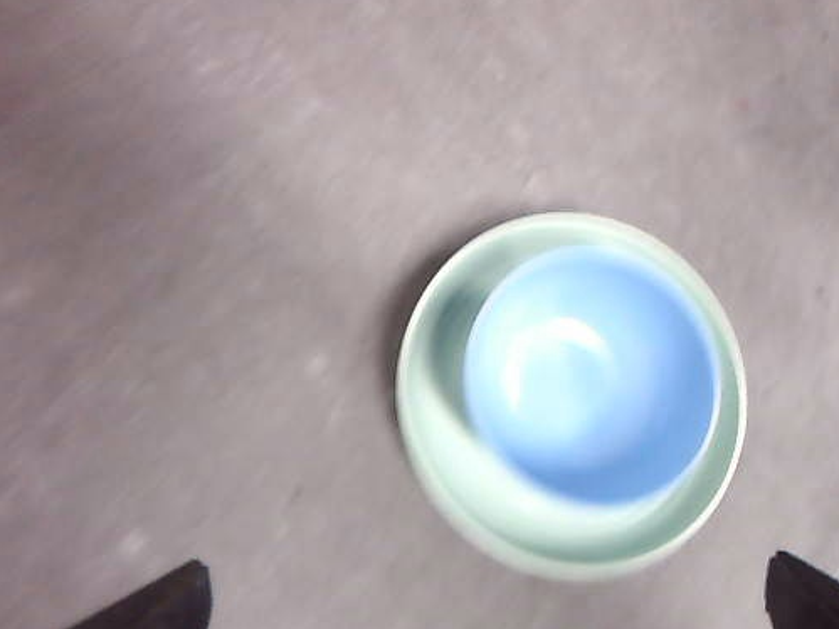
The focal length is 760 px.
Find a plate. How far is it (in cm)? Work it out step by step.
Location: (439, 343)
Edge pixels: (411, 316), (731, 476)
Span in pixels = √((731 - 411)² + (476 - 316)²) = 358 px
Actual span ≈ 20.2 cm
Distance from the camera = focal length × actual span / span in pixels = 760 × 20.2 / 358 = 42.9 cm
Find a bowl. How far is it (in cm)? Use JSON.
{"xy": [589, 374], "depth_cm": 44.2}
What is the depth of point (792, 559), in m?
0.116
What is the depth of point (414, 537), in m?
0.406
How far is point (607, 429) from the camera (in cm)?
43.0
